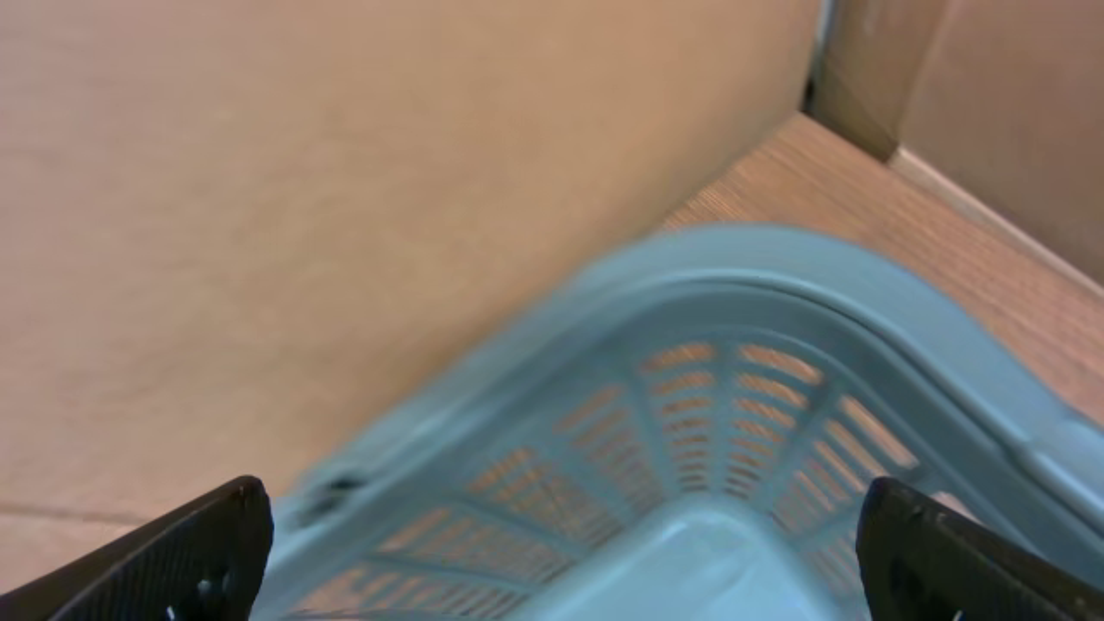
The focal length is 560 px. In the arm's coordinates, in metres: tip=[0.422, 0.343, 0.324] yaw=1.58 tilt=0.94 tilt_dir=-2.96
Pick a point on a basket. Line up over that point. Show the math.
Basket: pixel (614, 516)
Spot straight below the gripper: (652, 572)
Gap right in the image ~ -0.017 m
Gap up in the image ~ 0.028 m
Image right, in the arm's axes = (cos(yaw), sin(yaw)) = (cos(1.58), sin(1.58)) = (-0.009, 1.000)
Image up, in the arm's axes = (-sin(yaw), cos(yaw)) = (-1.000, -0.009)
Move = gap right * image right + gap up * image up = -0.017 * (-0.009, 1.000) + 0.028 * (-1.000, -0.009) = (-0.028, -0.017) m
Goal = tip + move = (0.422, 0.343) + (-0.028, -0.017) = (0.394, 0.326) m
Length of the move = sqrt((-0.028)**2 + (-0.017)**2) = 0.033 m
Already lined up (within 0.02 m)? 0.033 >= 0.02, so no
